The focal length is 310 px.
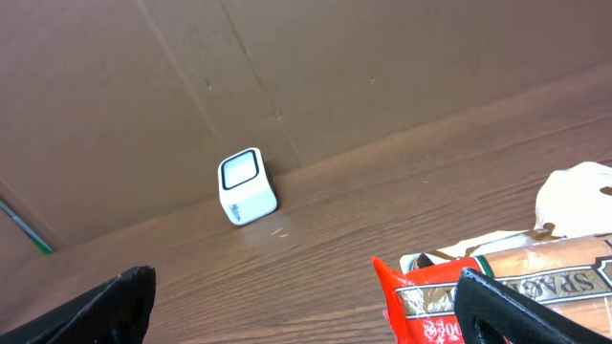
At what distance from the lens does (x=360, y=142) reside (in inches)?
24.90

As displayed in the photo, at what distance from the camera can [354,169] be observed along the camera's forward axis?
560 millimetres

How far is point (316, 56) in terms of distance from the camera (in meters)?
0.565

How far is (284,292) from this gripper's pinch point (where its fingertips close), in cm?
29.2

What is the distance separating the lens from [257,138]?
0.659 m

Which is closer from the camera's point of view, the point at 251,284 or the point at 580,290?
the point at 580,290

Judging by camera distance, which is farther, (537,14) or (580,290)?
(537,14)

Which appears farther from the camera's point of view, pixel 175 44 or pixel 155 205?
pixel 155 205

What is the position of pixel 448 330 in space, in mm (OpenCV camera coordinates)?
(76, 83, 161)

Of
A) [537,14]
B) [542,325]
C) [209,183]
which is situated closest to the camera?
[542,325]

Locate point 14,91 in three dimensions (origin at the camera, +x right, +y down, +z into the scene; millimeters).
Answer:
(-640, -177, 682)

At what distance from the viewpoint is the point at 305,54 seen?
1.856 feet

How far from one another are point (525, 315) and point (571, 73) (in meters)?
0.642

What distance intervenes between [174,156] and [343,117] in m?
0.393

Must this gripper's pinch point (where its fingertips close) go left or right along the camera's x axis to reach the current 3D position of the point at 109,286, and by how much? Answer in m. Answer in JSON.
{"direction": "left", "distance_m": 0.048}

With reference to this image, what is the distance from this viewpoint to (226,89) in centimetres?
61.7

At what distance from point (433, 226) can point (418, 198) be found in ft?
0.208

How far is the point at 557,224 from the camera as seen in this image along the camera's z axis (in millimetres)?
239

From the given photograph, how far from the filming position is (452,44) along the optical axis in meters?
0.526

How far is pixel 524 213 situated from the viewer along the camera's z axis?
318 millimetres

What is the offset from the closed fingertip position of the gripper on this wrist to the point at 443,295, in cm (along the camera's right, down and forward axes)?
(7.7, 3.4, 7.5)

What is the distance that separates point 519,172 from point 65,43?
81.6cm

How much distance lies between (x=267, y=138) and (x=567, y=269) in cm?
55.2

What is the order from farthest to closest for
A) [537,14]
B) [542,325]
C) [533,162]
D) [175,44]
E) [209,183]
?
[209,183] > [175,44] > [537,14] > [533,162] > [542,325]

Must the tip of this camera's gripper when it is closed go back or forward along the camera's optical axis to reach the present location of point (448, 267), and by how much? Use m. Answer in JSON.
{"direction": "forward", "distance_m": 0.092}

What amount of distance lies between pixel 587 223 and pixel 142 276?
283 millimetres

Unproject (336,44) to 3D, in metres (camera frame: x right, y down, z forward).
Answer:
(0.058, -0.225, 0.550)
